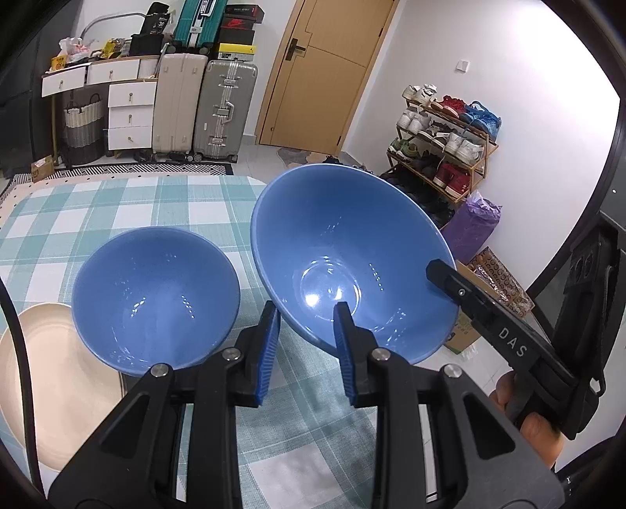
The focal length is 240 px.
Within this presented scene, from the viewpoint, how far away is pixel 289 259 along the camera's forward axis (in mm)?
209

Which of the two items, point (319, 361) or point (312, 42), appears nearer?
point (319, 361)

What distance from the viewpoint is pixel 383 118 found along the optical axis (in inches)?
93.49

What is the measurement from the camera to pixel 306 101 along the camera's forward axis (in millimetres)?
2348

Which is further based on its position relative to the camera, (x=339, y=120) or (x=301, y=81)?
(x=339, y=120)

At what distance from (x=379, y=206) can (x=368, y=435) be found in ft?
1.031

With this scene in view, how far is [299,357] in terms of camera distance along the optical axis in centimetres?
33.1

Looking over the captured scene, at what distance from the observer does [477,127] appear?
1.241 metres

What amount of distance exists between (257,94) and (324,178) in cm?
248.4

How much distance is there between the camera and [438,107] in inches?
55.63

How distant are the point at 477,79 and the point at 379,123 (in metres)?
1.310

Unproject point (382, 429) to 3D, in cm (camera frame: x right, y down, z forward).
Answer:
(2.1, 5.2, 5.1)

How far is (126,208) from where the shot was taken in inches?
17.36

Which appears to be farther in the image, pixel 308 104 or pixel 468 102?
pixel 308 104

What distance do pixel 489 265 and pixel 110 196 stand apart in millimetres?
2119

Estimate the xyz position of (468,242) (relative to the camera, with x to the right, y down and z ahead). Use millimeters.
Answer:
(1128, -22, 1395)

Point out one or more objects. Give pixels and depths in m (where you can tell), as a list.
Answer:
- cream plate (51,384)
- desk (117,208): 0.432 m

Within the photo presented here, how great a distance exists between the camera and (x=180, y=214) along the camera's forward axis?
48.4 cm
